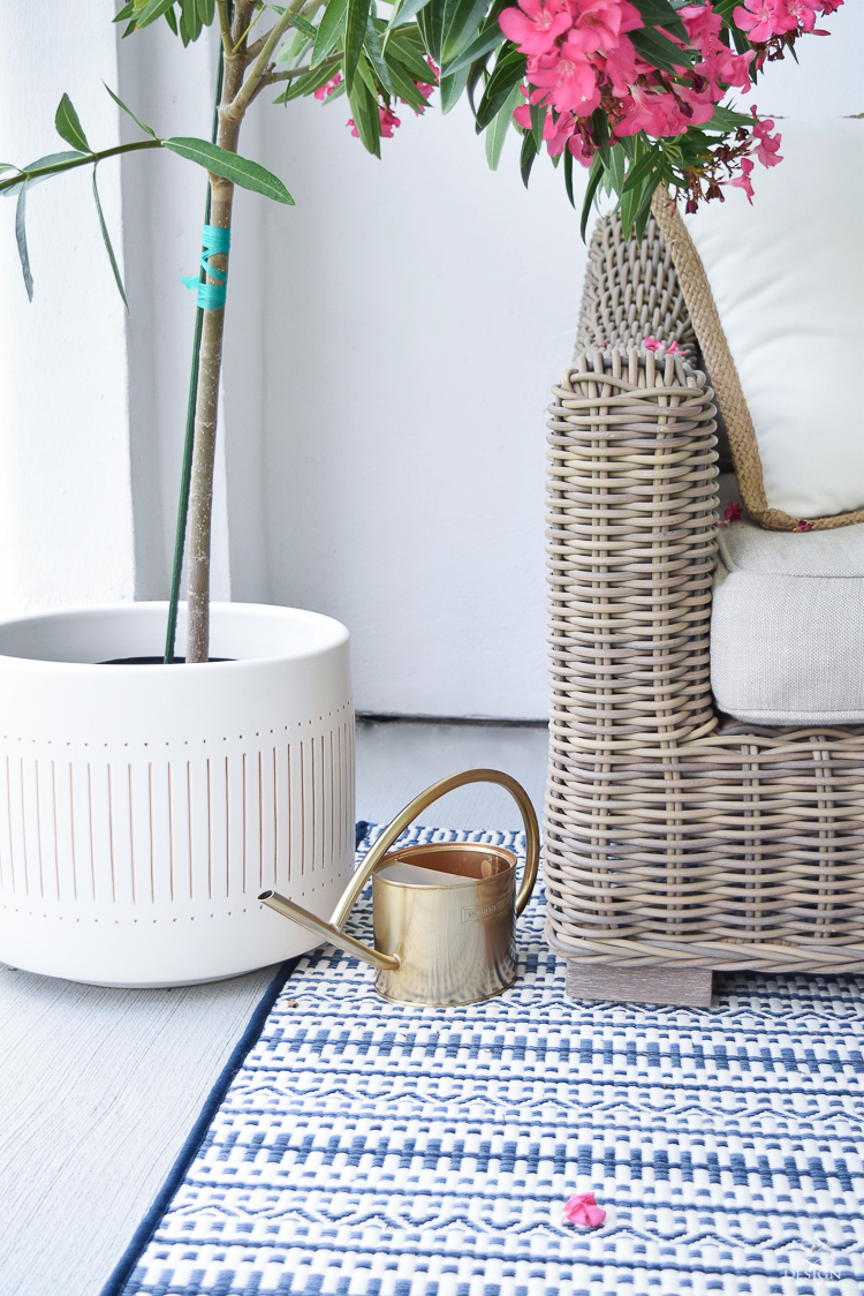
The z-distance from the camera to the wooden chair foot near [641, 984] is 1.58m.
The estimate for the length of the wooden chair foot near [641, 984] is 0.13m.
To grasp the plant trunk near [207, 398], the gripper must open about 0.02m.
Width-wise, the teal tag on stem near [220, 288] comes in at 0.04m.
